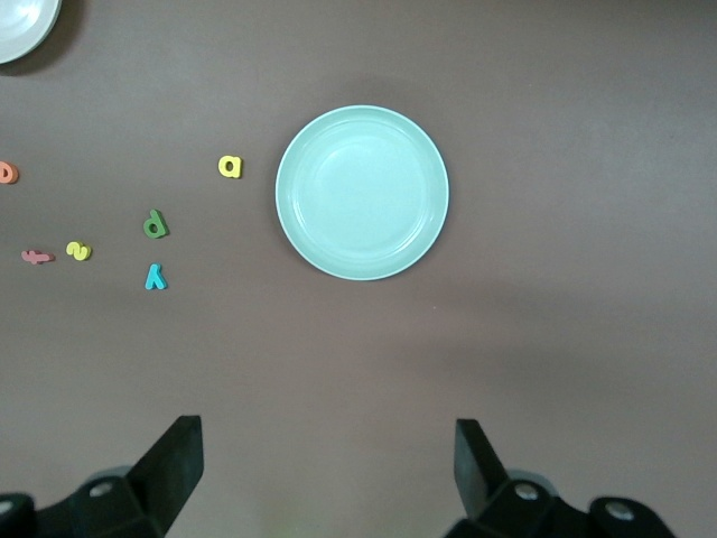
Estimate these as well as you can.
[request] so is the green plate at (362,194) left of the tool tip or what
Return a boolean.
[reply] False
[request] Looking down the gripper's axis, how far ahead of the tips is the green plate? No need to be exact.
[reply] Around 0.36 m forward.
